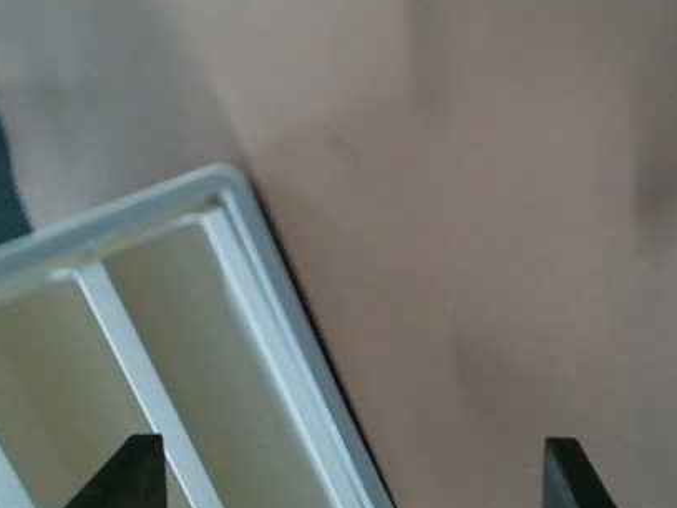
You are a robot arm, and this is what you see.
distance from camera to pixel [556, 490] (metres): 0.14
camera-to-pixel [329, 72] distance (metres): 0.26
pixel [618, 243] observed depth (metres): 0.19
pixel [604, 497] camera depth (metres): 0.12
